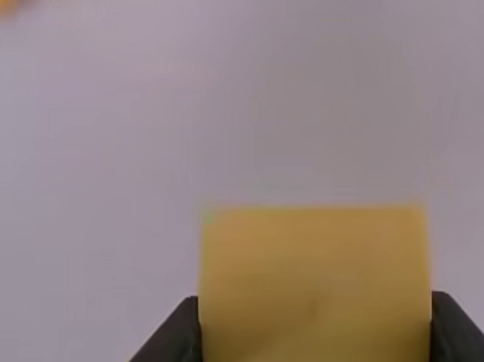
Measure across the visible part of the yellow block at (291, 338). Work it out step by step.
Real span ≈ 3.0 cm
Edge pixels: (203, 338), (427, 338)
Apparent span = 427 - 203 = 224 px
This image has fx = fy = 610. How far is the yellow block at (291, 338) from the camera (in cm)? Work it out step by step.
Depth = focal length × real span / apparent span = 610 × 3.0 / 224 = 8.2 cm
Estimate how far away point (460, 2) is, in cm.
16.6
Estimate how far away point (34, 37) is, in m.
0.165
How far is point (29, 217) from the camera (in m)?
0.181
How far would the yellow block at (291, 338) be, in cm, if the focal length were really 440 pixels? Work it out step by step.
Depth = focal length × real span / apparent span = 440 × 3.0 / 224 = 5.9 cm
